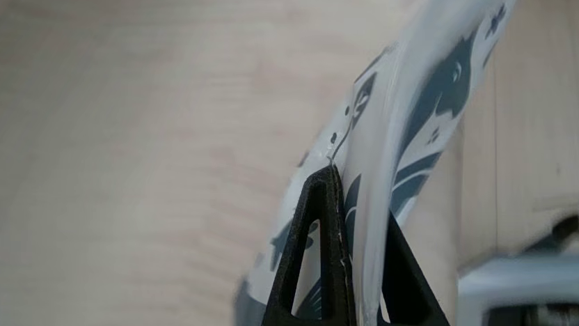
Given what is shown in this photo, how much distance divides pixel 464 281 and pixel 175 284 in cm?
55.6

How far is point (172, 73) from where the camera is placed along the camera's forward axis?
1.000 ft

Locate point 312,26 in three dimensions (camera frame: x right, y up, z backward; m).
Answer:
(0.015, 0.090, -0.308)

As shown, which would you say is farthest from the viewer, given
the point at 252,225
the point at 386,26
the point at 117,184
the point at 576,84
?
the point at 576,84

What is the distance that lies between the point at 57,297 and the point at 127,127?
0.107m

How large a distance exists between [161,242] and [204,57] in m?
0.132

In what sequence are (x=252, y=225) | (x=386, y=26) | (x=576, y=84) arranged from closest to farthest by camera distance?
(x=252, y=225)
(x=386, y=26)
(x=576, y=84)

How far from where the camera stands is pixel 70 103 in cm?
30.5

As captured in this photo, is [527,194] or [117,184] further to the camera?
[527,194]

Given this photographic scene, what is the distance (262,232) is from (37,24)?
25.5cm

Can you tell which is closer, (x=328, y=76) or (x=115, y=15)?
(x=328, y=76)

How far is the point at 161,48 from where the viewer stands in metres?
0.320

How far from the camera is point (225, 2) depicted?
33.4 centimetres

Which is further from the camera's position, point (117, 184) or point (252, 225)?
point (117, 184)

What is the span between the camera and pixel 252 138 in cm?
26.6

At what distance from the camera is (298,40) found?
0.303m

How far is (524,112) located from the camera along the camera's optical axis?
1107mm

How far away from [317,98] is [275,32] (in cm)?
6.5

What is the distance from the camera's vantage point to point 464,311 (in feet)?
2.188

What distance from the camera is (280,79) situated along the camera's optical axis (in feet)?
0.942

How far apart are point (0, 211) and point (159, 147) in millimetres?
99

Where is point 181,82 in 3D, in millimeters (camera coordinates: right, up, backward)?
(-68, 51, -299)

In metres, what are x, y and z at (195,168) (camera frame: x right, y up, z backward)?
(-0.053, -0.004, -0.261)
